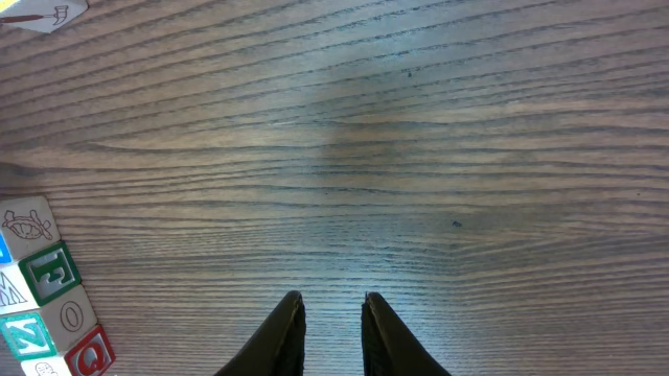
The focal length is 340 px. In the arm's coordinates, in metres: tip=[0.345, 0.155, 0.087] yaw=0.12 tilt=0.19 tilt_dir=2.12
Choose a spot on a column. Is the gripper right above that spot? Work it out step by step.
Column: at (52, 274)
Where the gripper would land: (345, 206)
Gap right in the image ≈ -0.173 m
Gap up in the image ≈ -0.045 m
Image right, in the arm's axes = (cos(yaw), sin(yaw)) = (cos(0.12), sin(0.12)) = (0.993, 0.120)
Image up, in the arm's axes = (-sin(yaw), cos(yaw)) = (-0.120, 0.993)
Move = gap right × image right + gap up × image up = -0.173 × (0.993, 0.120) + (-0.045) × (-0.120, 0.993) = (-0.166, -0.065) m
New position = tip + move = (0.345, 0.155) + (-0.166, -0.065) = (0.179, 0.090) m
Distance to move = √((-0.166)² + (-0.065)²) = 0.178 m
Lined up (within 0.02 m)? 0.178 ≥ 0.02, so no
